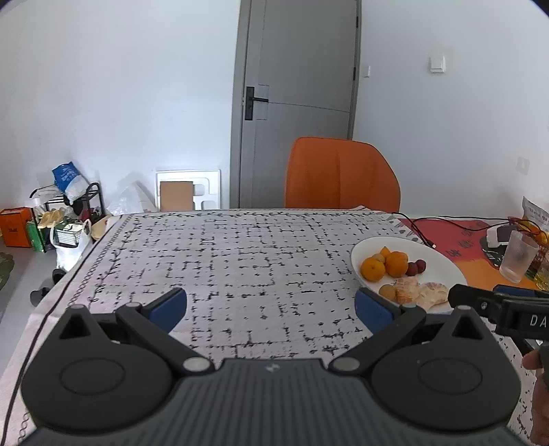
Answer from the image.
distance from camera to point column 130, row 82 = 132.9 cm
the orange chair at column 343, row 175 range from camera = 91.1 cm
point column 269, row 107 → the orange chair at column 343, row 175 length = 96.9 cm
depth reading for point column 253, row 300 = 33.3 cm
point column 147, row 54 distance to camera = 126.6 cm
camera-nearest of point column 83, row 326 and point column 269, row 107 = Point column 83, row 326
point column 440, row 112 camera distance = 90.1 cm
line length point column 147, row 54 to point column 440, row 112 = 177.5 cm
